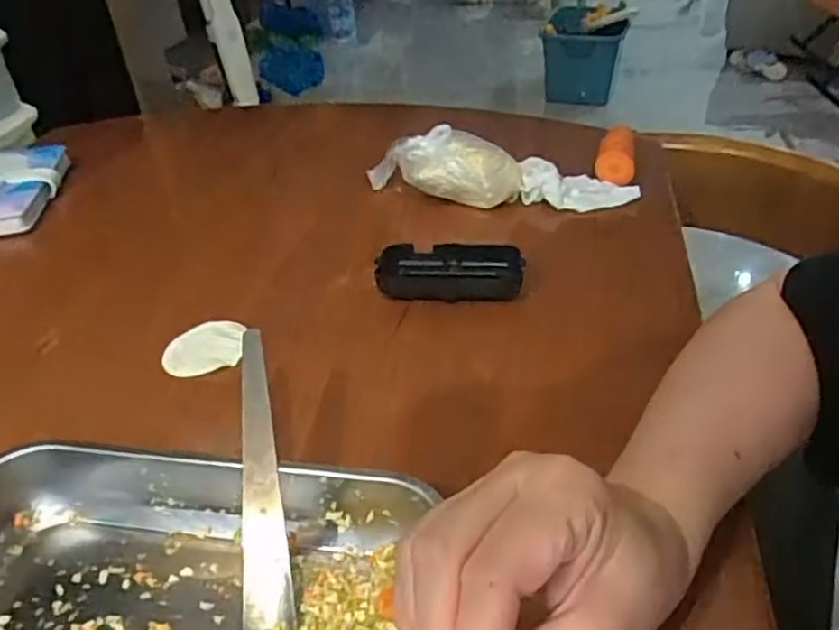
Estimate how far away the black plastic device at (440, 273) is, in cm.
53.6
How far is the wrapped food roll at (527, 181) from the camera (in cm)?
64.3
